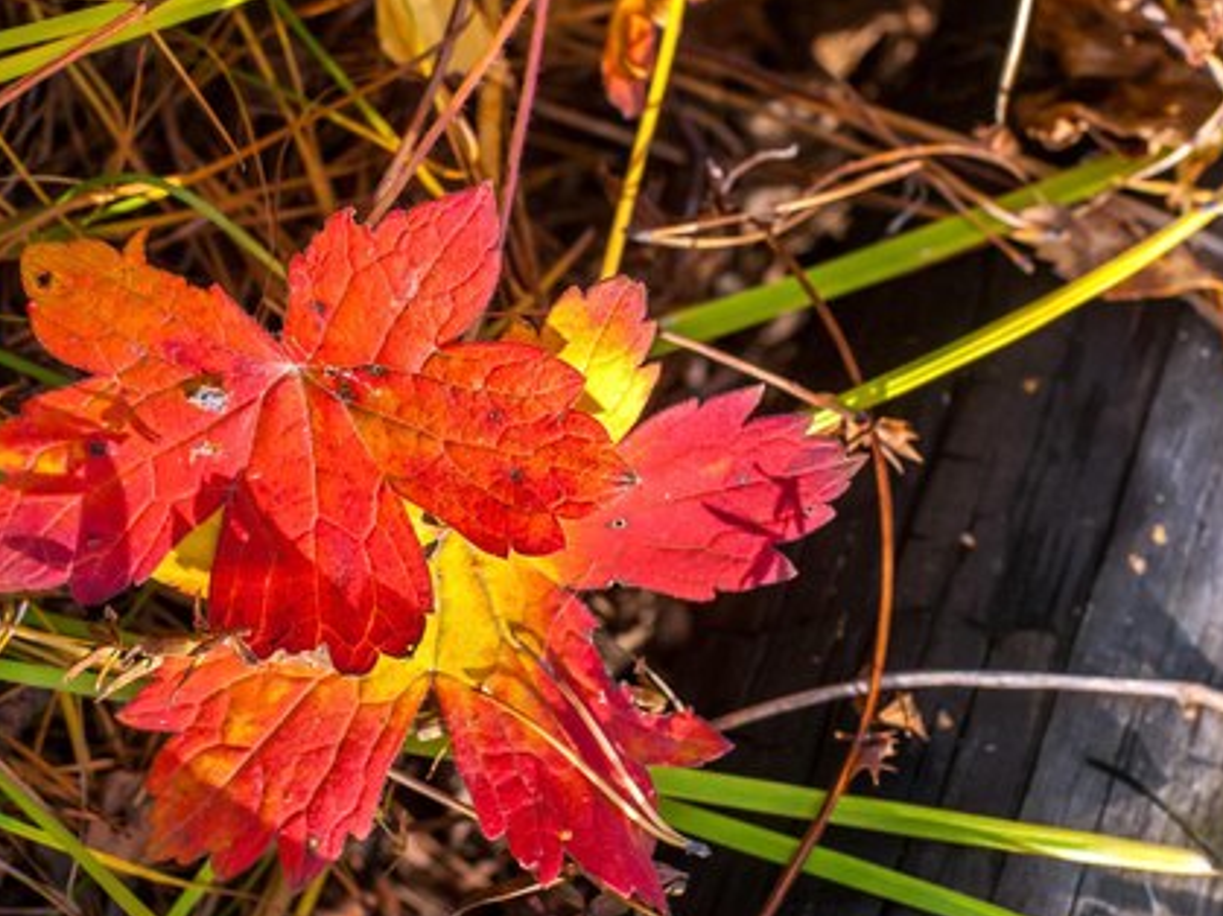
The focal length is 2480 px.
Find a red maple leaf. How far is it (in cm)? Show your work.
Pixel: (503, 649)
Endpoints: (159, 853), (818, 439)
Size in the image = sqrt((818 - 159)^2 + (853 - 439)^2) = 778 px
Actual size: about 9.1 cm
Depth = focal length * actual size / size in the image = 2480 * 9.1 / 778 = 29.0 cm
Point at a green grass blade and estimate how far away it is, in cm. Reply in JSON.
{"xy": [1063, 196], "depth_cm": 33.2}
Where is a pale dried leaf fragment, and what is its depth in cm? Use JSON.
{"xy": [427, 18], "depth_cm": 33.3}
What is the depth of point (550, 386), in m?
0.28
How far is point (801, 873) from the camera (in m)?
0.31
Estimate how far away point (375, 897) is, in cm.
35.7
